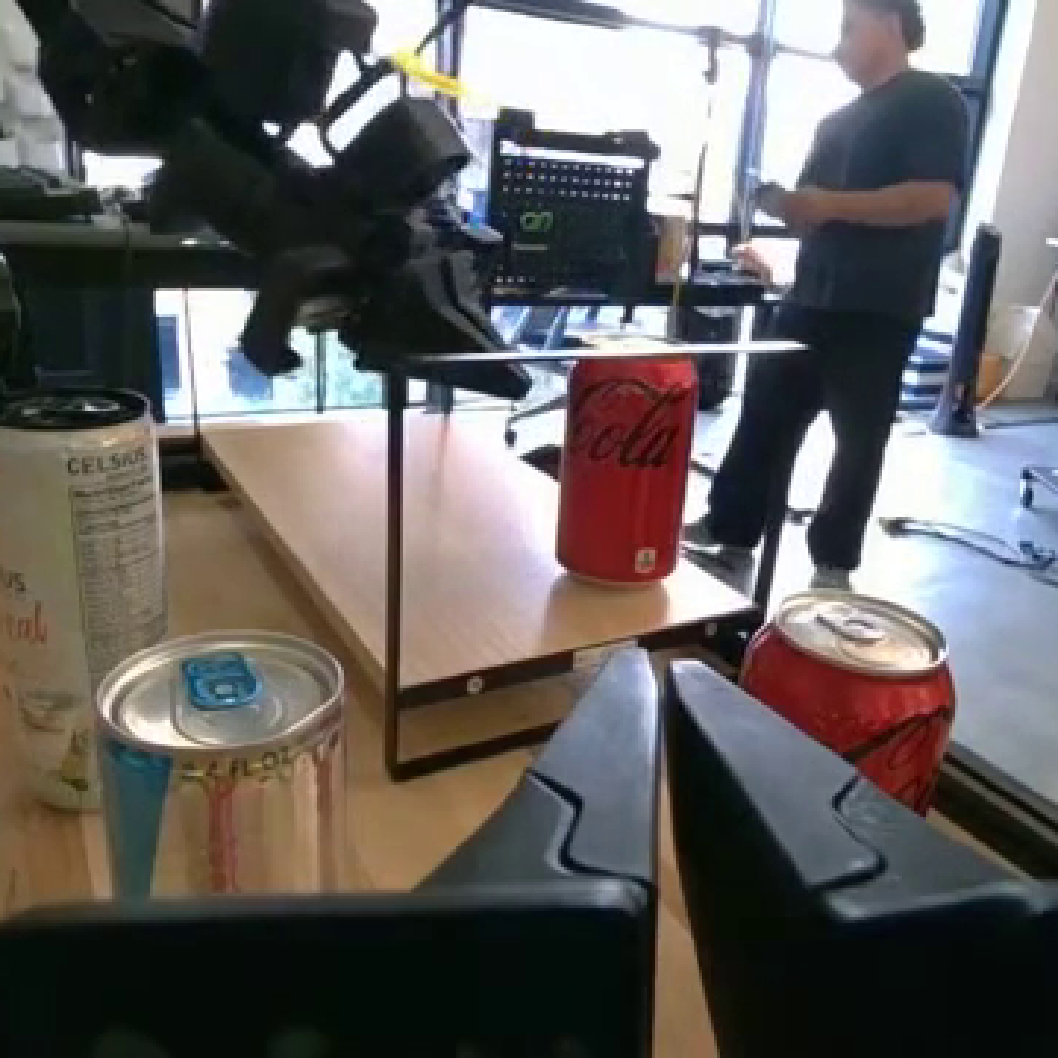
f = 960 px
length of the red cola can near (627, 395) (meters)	0.112
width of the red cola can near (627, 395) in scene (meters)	0.061
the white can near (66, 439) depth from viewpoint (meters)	0.312
